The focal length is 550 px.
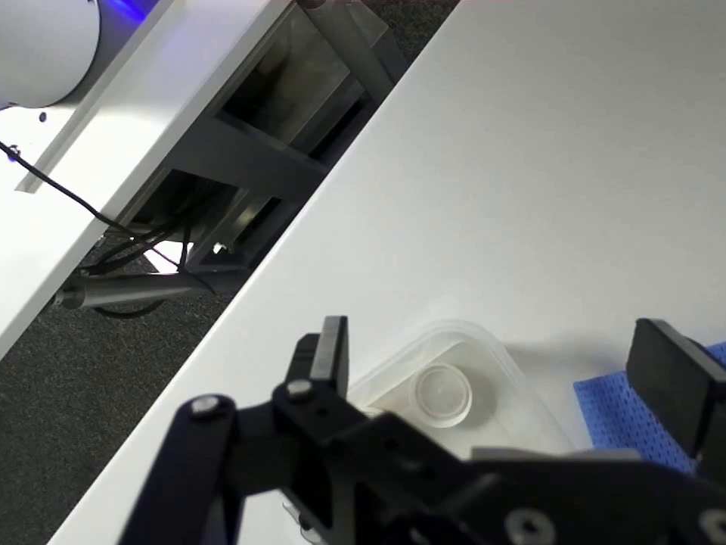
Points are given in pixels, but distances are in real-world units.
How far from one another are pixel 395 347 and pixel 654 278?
130mm

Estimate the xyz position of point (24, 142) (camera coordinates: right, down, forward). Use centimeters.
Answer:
(-30.9, -11.9, 53.0)

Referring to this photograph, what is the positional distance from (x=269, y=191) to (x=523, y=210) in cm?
61.8

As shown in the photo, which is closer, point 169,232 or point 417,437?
point 417,437

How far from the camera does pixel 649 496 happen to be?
8.7 cm

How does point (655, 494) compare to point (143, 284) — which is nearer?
point (655, 494)

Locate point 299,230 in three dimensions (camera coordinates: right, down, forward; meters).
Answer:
(-0.034, -0.023, 0.301)

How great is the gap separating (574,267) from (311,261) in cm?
13.4

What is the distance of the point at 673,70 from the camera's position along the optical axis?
0.256 m

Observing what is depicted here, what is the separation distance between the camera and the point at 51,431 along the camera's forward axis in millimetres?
1280

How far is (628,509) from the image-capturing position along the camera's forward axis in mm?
84

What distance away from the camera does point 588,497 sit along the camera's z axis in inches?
3.41

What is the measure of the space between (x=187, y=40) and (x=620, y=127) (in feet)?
1.316

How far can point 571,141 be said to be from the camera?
26.6 cm

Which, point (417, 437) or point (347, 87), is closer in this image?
point (417, 437)

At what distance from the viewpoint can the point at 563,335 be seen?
10.38 inches

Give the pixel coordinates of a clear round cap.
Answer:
(440, 395)

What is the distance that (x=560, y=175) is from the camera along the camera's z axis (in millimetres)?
267
